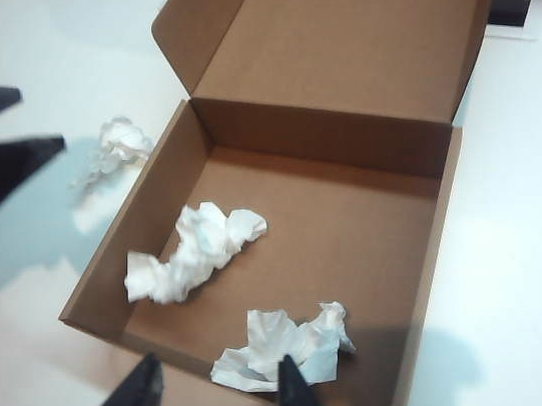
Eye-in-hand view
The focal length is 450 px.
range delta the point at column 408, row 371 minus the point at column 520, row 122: -11.8 cm.
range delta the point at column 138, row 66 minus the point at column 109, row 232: 18.4 cm.
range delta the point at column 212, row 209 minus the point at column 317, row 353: 9.4 cm.
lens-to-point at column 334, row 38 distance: 34.3 cm.
